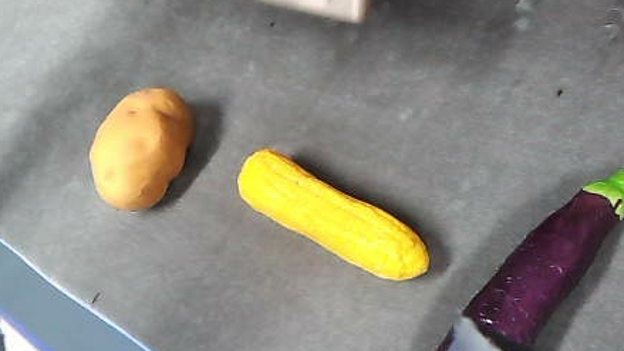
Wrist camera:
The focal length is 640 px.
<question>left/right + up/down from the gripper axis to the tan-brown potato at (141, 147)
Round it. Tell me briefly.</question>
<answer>Move 2 in to the left and 2 in down.</answer>
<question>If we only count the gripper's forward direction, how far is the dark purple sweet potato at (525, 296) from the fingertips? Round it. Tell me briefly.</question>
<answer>6 in from the fingertips.</answer>
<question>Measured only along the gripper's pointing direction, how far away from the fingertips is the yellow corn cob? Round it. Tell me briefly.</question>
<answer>9 in.</answer>
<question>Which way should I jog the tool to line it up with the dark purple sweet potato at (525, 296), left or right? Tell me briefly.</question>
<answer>Right!</answer>
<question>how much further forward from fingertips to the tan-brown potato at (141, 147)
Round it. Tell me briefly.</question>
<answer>12 in forward.</answer>
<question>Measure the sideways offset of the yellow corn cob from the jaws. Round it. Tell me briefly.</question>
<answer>Best guess: 2 in to the right.</answer>
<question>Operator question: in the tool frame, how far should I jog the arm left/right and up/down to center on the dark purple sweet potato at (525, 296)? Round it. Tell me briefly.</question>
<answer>Go 5 in to the right and 3 in down.</answer>
